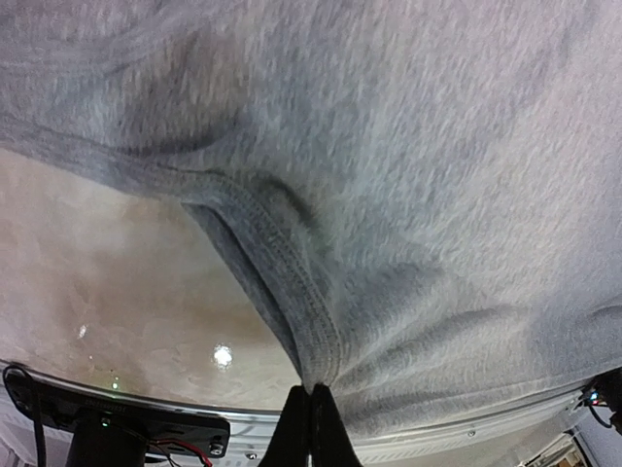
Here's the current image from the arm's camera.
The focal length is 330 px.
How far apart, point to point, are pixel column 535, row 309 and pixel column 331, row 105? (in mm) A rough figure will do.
~236 millimeters
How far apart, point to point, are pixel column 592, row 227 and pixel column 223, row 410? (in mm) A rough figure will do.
~316 millimeters
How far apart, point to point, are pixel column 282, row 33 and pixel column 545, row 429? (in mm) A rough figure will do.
~781 millimeters
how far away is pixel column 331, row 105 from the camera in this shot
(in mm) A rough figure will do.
~127 millimeters
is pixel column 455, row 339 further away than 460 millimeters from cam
no
